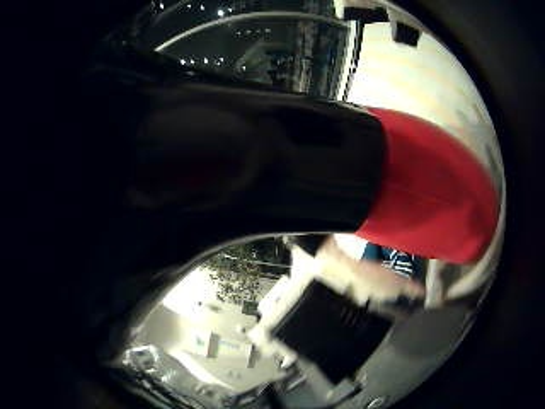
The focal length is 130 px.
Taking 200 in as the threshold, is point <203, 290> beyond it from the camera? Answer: no
